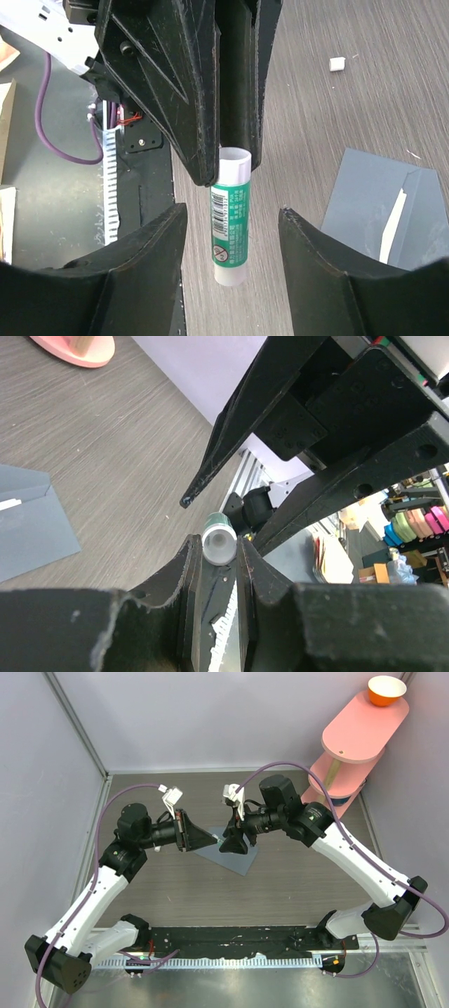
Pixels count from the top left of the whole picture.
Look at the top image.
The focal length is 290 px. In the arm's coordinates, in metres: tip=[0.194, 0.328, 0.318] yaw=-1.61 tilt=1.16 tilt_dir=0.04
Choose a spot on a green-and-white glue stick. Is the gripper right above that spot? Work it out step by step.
Green-and-white glue stick: at (231, 223)
Spot straight below the gripper: (231, 213)
Gap right in the image: about 0.001 m
Gap up in the image: about -0.006 m
Image right, in the arm's axes = (cos(yaw), sin(yaw)) = (cos(-1.61), sin(-1.61)) = (-0.039, -0.999)
Image up, in the arm's axes = (-sin(yaw), cos(yaw)) = (0.999, -0.039)
Move = gap right * image right + gap up * image up = 0.001 * (-0.039, -0.999) + (-0.006) * (0.999, -0.039) = (-0.006, -0.001) m
New position = tip + move = (0.194, 0.328) + (-0.006, -0.001) = (0.188, 0.327) m
Distance to move = sqrt((-0.006)^2 + (-0.001)^2) = 0.006 m
Lined up (within 0.02 m)? 0.006 < 0.02, so yes
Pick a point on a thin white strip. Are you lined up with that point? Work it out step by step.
Thin white strip: at (393, 218)
Spot straight below the gripper: (231, 213)
Gap right in the image: about 0.177 m
Gap up in the image: about 0.036 m
Image right, in the arm's axes = (cos(yaw), sin(yaw)) = (cos(-1.61), sin(-1.61)) = (-0.039, -0.999)
Image up, in the arm's axes = (-sin(yaw), cos(yaw)) = (0.999, -0.039)
Move = gap right * image right + gap up * image up = 0.177 * (-0.039, -0.999) + 0.036 * (0.999, -0.039) = (0.029, -0.178) m
New position = tip + move = (0.194, 0.328) + (0.029, -0.178) = (0.223, 0.150) m
Distance to move = sqrt(0.029^2 + (-0.178)^2) = 0.180 m
Lined up (within 0.02 m)? 0.180 >= 0.02, so no
